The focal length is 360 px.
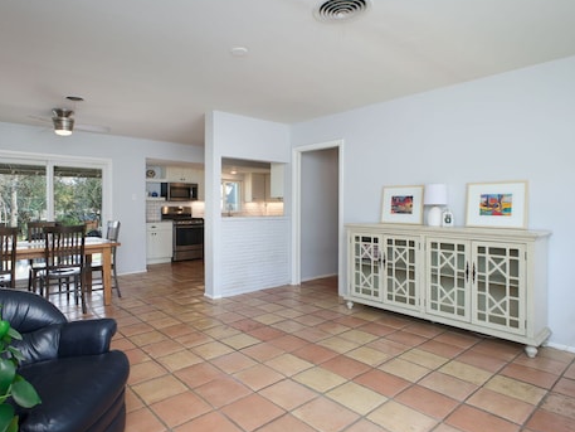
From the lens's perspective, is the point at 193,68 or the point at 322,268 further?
the point at 322,268

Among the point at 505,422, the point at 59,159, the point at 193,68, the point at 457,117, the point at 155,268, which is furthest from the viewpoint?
the point at 155,268

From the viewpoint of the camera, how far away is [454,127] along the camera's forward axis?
377 cm

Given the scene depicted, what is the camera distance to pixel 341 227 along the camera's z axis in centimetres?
471

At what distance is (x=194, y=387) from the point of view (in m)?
2.34

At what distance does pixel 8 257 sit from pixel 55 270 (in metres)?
0.47

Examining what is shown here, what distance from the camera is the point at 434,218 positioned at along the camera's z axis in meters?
3.78

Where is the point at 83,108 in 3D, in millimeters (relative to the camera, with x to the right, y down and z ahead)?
(-2549, -1335, 4206)

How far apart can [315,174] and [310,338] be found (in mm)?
3003

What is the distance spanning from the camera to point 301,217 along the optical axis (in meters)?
5.44

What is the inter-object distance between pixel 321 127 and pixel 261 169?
2.80 metres

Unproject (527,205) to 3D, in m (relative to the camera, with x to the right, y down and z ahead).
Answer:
(2.07, -0.09, 3.35)

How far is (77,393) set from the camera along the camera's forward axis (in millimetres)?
1467

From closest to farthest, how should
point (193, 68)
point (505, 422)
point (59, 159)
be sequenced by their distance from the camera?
point (505, 422) < point (193, 68) < point (59, 159)

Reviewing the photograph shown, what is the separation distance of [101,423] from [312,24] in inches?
101

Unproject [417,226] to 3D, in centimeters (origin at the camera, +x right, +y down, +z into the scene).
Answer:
(132, 10, 388)

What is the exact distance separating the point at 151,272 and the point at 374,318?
4.03 meters

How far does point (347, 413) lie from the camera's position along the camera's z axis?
2.14 m

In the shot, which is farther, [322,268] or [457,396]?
[322,268]

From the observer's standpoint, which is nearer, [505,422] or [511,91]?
[505,422]

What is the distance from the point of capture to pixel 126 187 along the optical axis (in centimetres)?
597

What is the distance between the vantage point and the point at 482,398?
93.1 inches

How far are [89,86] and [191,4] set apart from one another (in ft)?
6.40
